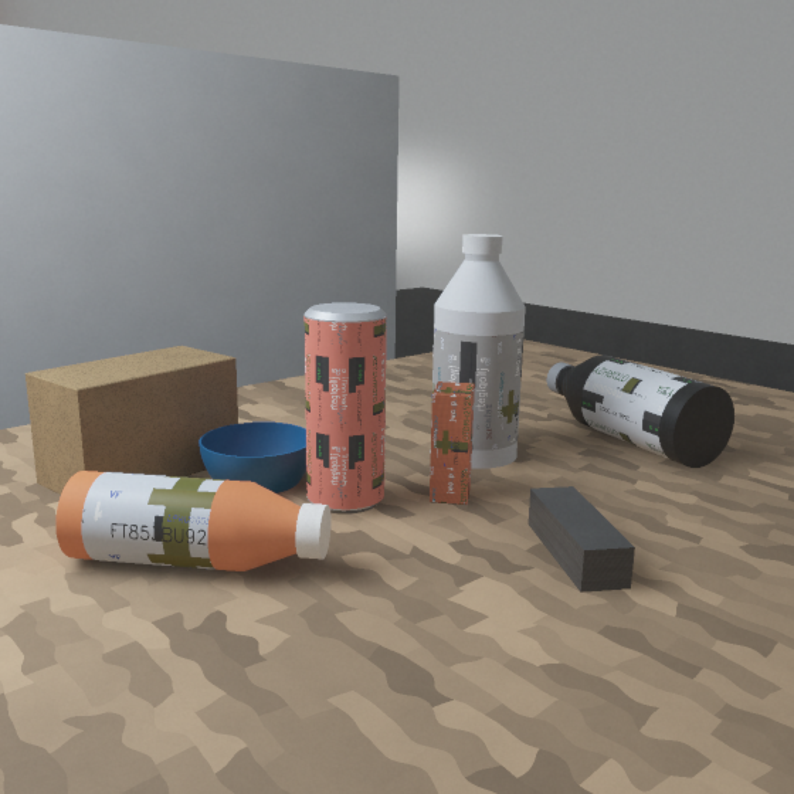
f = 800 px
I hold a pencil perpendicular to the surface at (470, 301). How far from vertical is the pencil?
58 deg

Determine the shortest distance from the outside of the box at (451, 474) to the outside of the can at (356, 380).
31 millimetres

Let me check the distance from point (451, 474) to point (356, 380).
97 millimetres

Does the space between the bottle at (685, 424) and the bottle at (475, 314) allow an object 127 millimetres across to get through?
no

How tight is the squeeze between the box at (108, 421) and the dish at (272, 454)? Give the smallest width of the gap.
4 millimetres

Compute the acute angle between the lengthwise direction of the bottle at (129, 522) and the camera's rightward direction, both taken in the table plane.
8 deg

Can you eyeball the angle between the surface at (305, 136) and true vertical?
0 deg

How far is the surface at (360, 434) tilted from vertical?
0 deg

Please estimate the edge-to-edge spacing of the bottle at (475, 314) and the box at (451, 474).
39 millimetres

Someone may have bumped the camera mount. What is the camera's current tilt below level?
15 deg

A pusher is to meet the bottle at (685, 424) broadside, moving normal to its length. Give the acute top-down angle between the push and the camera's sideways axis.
28 deg

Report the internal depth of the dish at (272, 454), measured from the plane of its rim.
29 millimetres

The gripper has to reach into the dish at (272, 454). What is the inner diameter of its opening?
79 millimetres

